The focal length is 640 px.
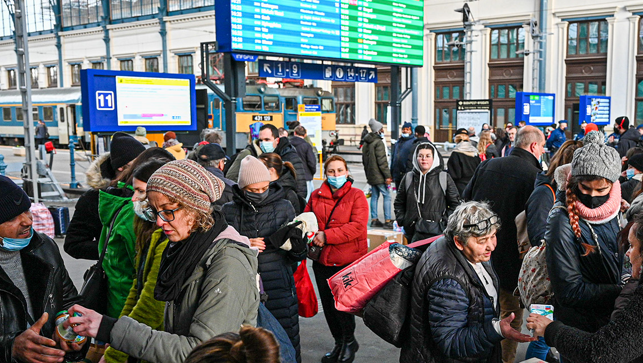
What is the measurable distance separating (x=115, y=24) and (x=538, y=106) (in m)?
30.4

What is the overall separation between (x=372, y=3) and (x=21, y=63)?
7.21m

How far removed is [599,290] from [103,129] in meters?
11.6

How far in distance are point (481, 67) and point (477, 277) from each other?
2566 cm

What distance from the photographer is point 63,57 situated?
4374 cm

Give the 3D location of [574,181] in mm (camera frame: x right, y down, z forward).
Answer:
(1385, -1, 3381)

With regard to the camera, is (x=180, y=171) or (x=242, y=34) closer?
(x=180, y=171)

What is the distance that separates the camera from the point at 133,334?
239cm

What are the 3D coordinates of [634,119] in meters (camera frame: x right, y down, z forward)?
(11.92, -2.37, 23.41)

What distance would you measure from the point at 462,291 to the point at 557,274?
66 centimetres

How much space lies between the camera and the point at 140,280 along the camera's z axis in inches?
117

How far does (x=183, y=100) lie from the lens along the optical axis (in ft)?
47.0

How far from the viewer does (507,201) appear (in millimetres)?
5130

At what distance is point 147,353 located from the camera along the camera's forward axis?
236cm

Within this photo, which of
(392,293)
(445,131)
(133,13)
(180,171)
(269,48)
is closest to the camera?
(180,171)

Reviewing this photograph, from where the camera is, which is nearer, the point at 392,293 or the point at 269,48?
the point at 392,293

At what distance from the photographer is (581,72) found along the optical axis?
24637mm

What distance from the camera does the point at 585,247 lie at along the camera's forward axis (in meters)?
3.24

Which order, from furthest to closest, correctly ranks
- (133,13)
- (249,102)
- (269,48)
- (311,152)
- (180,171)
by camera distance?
(133,13) > (249,102) > (269,48) > (311,152) > (180,171)

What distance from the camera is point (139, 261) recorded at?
124 inches

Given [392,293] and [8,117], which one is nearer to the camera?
[392,293]

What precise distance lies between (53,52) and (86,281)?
4507cm

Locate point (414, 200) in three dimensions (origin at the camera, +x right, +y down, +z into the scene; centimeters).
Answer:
(91, 18, 615)
